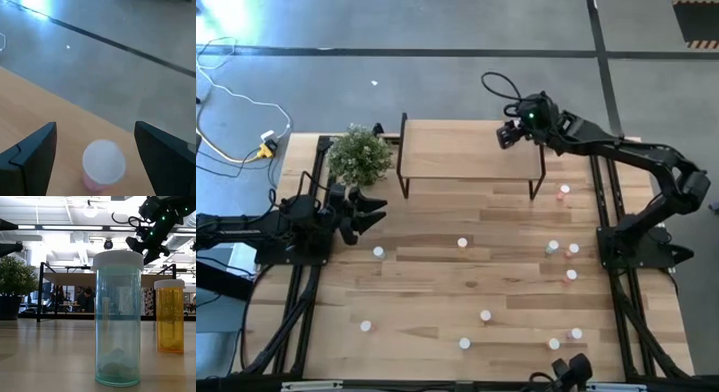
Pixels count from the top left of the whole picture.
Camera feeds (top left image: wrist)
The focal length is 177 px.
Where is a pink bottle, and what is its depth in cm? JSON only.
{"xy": [103, 163], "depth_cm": 10.5}
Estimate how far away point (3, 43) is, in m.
1.695
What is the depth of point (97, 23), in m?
1.945
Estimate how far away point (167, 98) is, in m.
1.419
